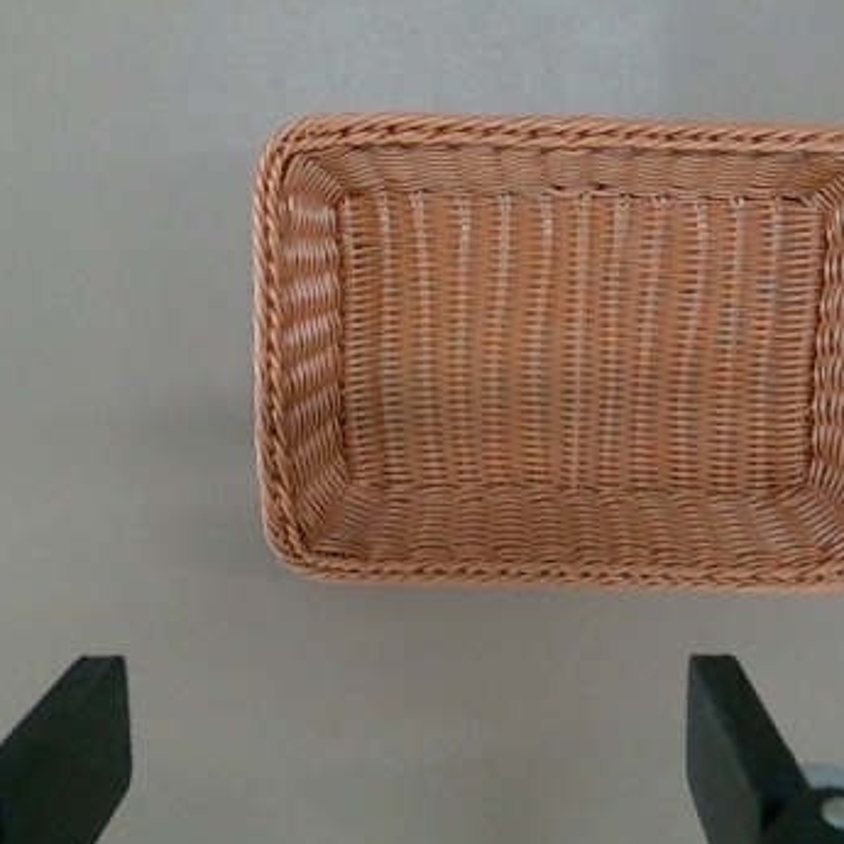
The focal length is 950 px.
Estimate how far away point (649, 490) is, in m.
0.55
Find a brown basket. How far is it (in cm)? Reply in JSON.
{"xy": [585, 351], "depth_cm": 54.2}
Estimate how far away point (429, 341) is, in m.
0.54
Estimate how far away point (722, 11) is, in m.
0.52
